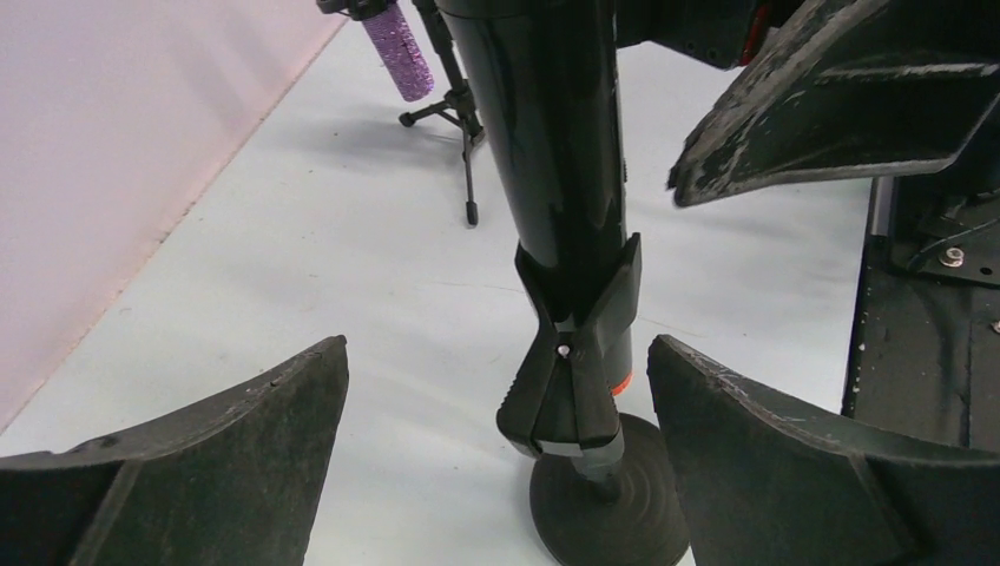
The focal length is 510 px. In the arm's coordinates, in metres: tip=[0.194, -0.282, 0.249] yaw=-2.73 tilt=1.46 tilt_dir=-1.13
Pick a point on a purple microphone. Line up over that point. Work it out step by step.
Purple microphone: pixel (387, 26)
Going straight down, the gripper lands at: (512, 371)
Error right in the picture: about -0.134 m
Error up in the picture: about 0.390 m
Picture right, in the arm's axes = (cos(yaw), sin(yaw)) = (cos(-2.73), sin(-2.73)) = (-0.916, -0.400)
Picture up, in the arm's axes = (-sin(yaw), cos(yaw)) = (0.400, -0.916)
Move = error right * picture right + error up * picture up = -0.134 * (-0.916, -0.400) + 0.390 * (0.400, -0.916) = (0.279, -0.304) m
Goal = tip + move = (0.194, -0.282) + (0.279, -0.304) = (0.473, -0.586) m
Distance to move = sqrt(0.279^2 + (-0.304)^2) = 0.413 m
Lined up already (within 0.02 m)? 0.413 >= 0.02, so no
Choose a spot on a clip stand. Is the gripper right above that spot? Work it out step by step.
Clip stand: pixel (460, 103)
Going straight down, the gripper lands at: (512, 371)
Error right in the picture: about -0.086 m
Error up in the picture: about 0.355 m
Picture right, in the arm's axes = (cos(yaw), sin(yaw)) = (cos(-2.73), sin(-2.73)) = (-0.916, -0.400)
Picture up, in the arm's axes = (-sin(yaw), cos(yaw)) = (0.400, -0.916)
Move = error right * picture right + error up * picture up = -0.086 * (-0.916, -0.400) + 0.355 * (0.400, -0.916) = (0.221, -0.291) m
Goal = tip + move = (0.194, -0.282) + (0.221, -0.291) = (0.415, -0.573) m
Distance to move = sqrt(0.221^2 + (-0.291)^2) = 0.365 m
Lined up (within 0.02 m)? 0.365 >= 0.02, so no
